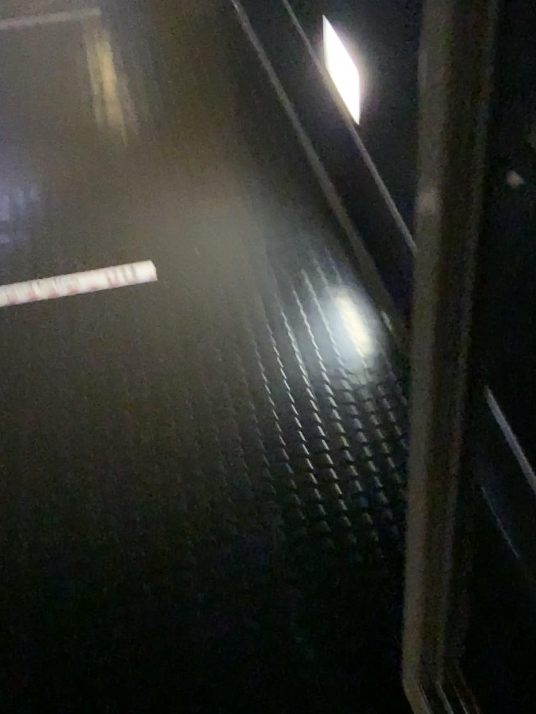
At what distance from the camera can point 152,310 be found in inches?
79.6

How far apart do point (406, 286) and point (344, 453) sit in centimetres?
33

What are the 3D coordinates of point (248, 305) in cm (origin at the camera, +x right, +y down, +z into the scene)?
(-4, -10, 201)

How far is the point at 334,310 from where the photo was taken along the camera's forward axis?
198cm

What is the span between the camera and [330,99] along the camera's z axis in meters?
2.13

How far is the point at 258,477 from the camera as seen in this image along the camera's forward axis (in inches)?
64.5

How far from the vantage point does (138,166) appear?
99.5 inches

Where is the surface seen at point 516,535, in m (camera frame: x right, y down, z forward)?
(0.20, 0.14, 0.82)

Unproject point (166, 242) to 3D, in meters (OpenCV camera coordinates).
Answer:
(-0.22, -0.25, 2.21)

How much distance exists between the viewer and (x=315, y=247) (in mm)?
2162

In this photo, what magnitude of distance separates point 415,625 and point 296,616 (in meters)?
0.36

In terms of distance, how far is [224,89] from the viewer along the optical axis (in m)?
2.82

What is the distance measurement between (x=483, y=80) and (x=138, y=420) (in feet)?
3.92

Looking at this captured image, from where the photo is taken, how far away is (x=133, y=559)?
1.53 meters

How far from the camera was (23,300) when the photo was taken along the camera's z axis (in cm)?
207
